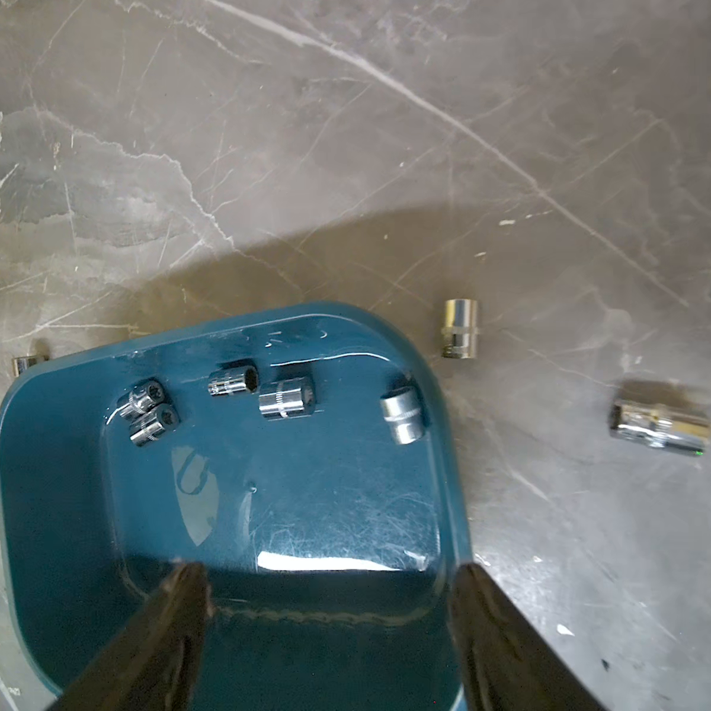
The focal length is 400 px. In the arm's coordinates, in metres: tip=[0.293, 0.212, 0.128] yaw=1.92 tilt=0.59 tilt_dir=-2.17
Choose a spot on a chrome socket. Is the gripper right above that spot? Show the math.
Chrome socket: pixel (157, 423)
Going straight down, the gripper lands at: (401, 464)
Gap right in the picture: about -0.143 m
Gap up in the picture: about 0.014 m
Picture right, in the arm's axes = (cos(yaw), sin(yaw)) = (cos(1.92), sin(1.92)) = (-0.342, 0.940)
Picture up, in the arm's axes = (-sin(yaw), cos(yaw)) = (-0.940, -0.342)
Move = gap right * picture right + gap up * picture up = -0.143 * (-0.342, 0.940) + 0.014 * (-0.940, -0.342) = (0.036, -0.139) m
Target = tip + move = (0.293, 0.212) + (0.036, -0.139) = (0.329, 0.073) m
Distance to move = sqrt(0.036^2 + (-0.139)^2) = 0.144 m
Lined up (within 0.02 m)? 0.144 >= 0.02, so no
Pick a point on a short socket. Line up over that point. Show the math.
Short socket: pixel (402, 408)
Going straight down, the gripper lands at: (401, 464)
Gap right in the picture: about 0.002 m
Gap up in the picture: about 0.029 m
Picture right, in the arm's axes = (cos(yaw), sin(yaw)) = (cos(1.92), sin(1.92)) = (-0.342, 0.940)
Picture up, in the arm's axes = (-sin(yaw), cos(yaw)) = (-0.940, -0.342)
Move = gap right * picture right + gap up * picture up = 0.002 * (-0.342, 0.940) + 0.029 * (-0.940, -0.342) = (-0.028, -0.008) m
Target = tip + move = (0.293, 0.212) + (-0.028, -0.008) = (0.265, 0.204) m
Distance to move = sqrt((-0.028)^2 + (-0.008)^2) = 0.029 m
Lined up already (within 0.02 m)? 0.029 >= 0.02, so no
